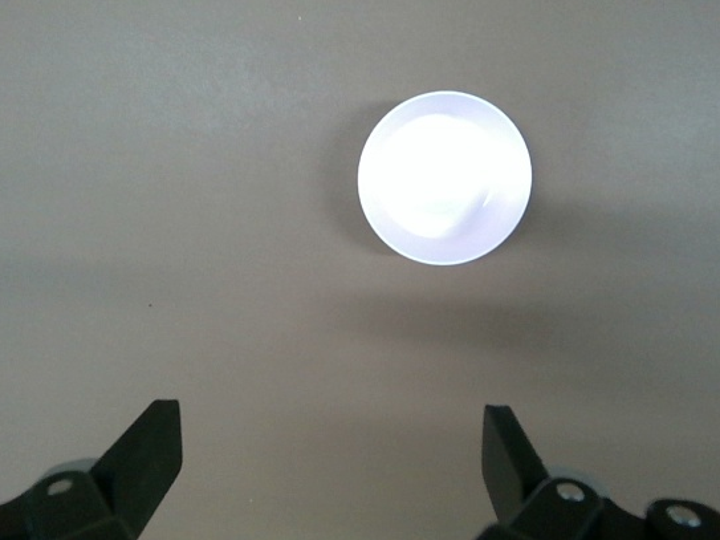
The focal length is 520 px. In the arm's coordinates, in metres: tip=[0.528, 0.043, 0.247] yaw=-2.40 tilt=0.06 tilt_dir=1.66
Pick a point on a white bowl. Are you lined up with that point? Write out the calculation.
White bowl: pixel (444, 170)
Where the gripper would land: (364, 273)
Error right in the image ≈ 0.064 m
Error up in the image ≈ 0.081 m
Image right, in the arm's axes = (cos(yaw), sin(yaw)) = (cos(-2.40), sin(-2.40)) = (-0.737, -0.675)
Image up, in the arm's axes = (-sin(yaw), cos(yaw)) = (0.675, -0.737)
Move = error right × image right + error up × image up = 0.064 × (-0.737, -0.675) + 0.081 × (0.675, -0.737) = (0.008, -0.103) m
Target = tip + move = (0.528, 0.043) + (0.008, -0.103) = (0.536, -0.060) m
Distance to move = √(0.008² + (-0.103)²) = 0.103 m
Lined up (within 0.02 m)? 0.103 ≥ 0.02, so no
